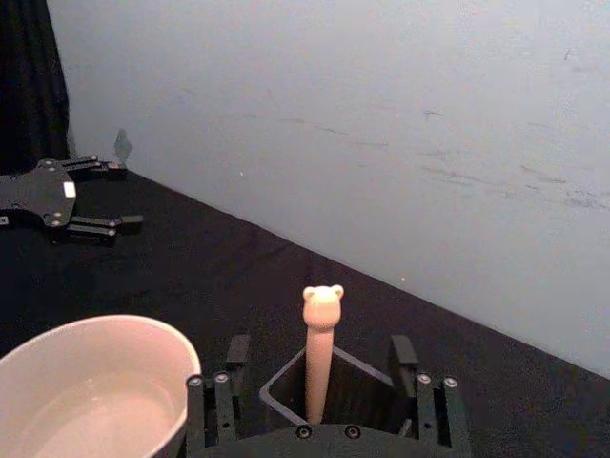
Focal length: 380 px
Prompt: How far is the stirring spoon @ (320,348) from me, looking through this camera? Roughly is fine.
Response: 19cm.

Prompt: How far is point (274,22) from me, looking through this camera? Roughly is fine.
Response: 48cm.

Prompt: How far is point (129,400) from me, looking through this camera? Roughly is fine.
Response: 29cm.

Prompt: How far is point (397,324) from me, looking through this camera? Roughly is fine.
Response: 42cm.

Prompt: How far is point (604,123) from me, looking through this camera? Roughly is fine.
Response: 33cm.

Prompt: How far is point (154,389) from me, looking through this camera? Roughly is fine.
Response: 29cm.

